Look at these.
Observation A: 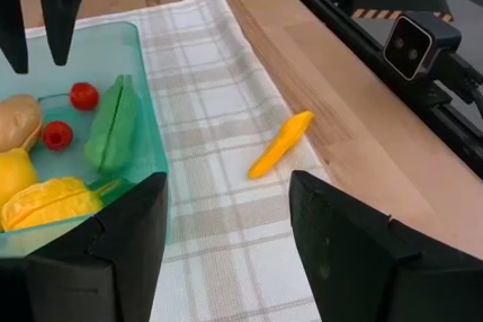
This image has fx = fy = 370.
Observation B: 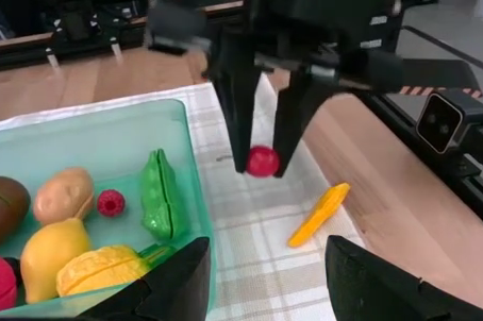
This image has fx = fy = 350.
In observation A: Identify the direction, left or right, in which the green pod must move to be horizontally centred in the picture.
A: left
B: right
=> B
